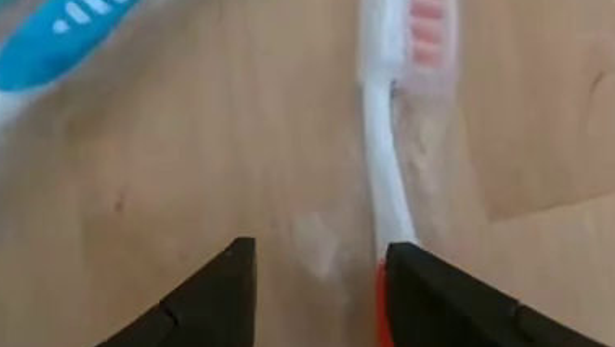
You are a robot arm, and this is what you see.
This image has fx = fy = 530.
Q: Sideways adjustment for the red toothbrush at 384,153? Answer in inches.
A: right 0.7 in
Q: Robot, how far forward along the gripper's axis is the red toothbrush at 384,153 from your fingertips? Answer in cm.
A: approx. 2.0 cm
